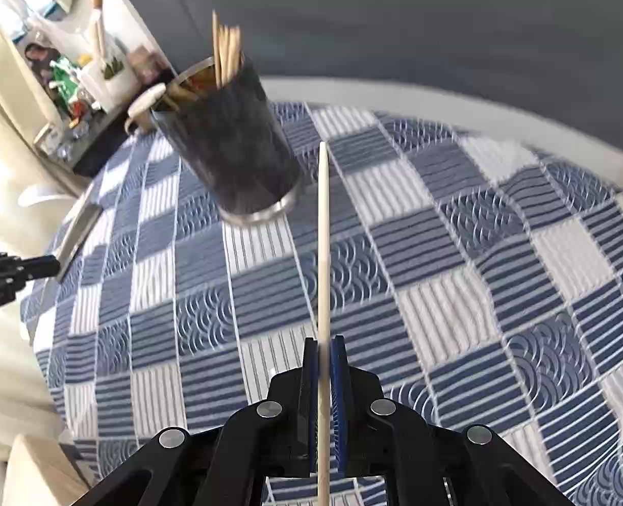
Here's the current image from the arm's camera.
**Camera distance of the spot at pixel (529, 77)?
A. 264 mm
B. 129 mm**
A

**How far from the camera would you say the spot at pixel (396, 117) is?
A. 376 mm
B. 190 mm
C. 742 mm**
A

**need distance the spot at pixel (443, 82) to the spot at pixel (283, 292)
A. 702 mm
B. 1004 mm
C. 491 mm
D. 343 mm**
D

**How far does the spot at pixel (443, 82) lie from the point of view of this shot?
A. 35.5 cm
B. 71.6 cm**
A

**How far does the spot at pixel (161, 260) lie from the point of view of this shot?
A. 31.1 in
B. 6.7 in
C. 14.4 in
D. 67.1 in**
C

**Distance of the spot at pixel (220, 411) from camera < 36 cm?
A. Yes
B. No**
A

